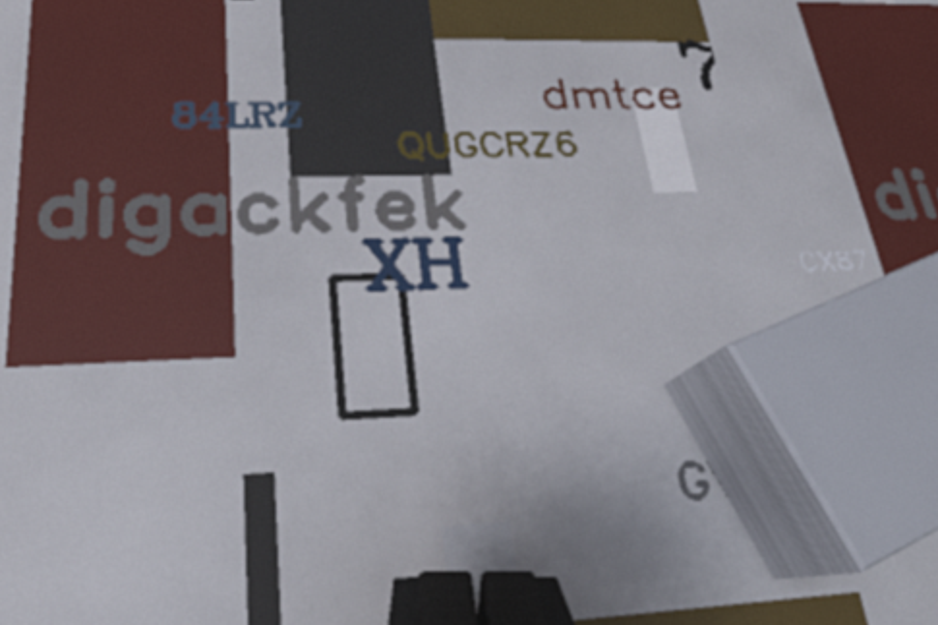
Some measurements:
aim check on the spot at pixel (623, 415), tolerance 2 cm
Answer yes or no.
no

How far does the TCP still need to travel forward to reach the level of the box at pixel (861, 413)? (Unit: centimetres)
5.2 cm

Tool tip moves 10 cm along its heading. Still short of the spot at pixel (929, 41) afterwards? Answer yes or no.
yes

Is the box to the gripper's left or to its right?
right

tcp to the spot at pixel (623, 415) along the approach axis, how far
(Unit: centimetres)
7.1 cm

